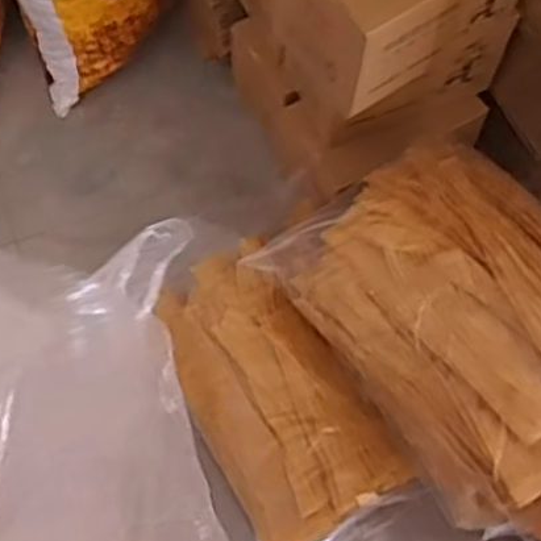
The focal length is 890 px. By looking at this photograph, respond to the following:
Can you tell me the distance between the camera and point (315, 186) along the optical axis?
1.399 m

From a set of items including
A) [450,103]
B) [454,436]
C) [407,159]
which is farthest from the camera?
[450,103]

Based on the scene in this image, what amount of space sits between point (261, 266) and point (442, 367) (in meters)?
0.336

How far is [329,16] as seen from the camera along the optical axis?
3.412ft

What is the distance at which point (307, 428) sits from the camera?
1.338 m

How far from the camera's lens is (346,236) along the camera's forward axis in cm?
116.9

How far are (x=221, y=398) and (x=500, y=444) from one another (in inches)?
17.25

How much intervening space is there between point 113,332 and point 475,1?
0.721m

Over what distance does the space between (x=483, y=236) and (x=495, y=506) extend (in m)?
0.316

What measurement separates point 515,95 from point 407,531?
657 mm

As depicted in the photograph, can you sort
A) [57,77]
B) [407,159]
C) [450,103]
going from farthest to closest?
[57,77], [450,103], [407,159]

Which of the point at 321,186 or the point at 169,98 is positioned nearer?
the point at 321,186

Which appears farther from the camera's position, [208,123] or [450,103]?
[208,123]

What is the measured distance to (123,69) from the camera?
5.282 feet

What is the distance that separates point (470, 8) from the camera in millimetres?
1104

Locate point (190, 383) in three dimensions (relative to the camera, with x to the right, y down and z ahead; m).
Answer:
(-0.120, 0.165, 1.338)

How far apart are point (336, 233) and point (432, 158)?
0.167 metres

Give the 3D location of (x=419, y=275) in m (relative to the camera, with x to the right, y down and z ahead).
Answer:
(0.180, 0.005, 1.110)

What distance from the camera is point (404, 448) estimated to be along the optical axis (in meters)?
1.295

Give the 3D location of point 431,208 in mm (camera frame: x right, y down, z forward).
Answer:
(202, -80, 1143)

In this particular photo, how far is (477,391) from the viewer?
105.8cm

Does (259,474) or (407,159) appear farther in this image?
(259,474)

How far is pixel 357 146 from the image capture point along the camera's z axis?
1.375 meters
